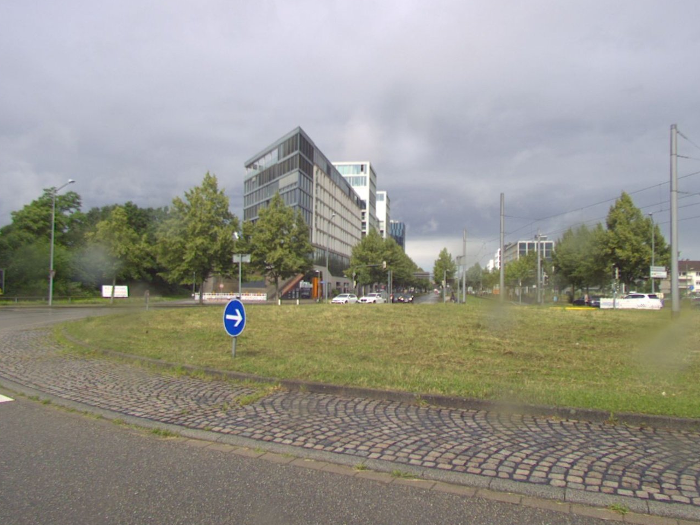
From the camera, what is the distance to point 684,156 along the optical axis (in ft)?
79.7

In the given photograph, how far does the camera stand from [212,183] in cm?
5764

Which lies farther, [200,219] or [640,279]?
[640,279]

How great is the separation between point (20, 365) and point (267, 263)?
1921 inches

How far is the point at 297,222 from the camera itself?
61.8 m

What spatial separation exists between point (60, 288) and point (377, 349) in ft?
200

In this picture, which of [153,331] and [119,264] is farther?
[119,264]

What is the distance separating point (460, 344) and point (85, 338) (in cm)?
830

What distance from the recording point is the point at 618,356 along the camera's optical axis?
9.18 meters

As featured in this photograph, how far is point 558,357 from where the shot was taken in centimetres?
903

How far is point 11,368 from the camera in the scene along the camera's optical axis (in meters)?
9.08

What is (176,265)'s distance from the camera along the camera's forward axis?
5465 centimetres

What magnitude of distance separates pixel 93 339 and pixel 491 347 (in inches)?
331

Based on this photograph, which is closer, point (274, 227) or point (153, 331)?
point (153, 331)

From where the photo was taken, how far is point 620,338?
12.4 metres

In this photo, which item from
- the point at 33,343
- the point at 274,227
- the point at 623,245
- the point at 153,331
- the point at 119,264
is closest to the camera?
the point at 33,343

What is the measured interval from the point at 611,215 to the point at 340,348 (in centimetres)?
7178

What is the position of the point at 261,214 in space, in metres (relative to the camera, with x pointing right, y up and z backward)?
(-10.11, 5.37, -62.36)

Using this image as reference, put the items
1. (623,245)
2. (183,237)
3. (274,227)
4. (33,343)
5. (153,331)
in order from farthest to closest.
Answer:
(623,245) → (274,227) → (183,237) → (153,331) → (33,343)

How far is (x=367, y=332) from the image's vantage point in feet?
43.6

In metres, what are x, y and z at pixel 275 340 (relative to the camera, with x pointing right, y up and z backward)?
(-1.59, -1.62, -11.69)

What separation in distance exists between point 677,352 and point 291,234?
52.6 metres

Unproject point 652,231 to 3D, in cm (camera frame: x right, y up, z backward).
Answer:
(3817, 385, -6806)
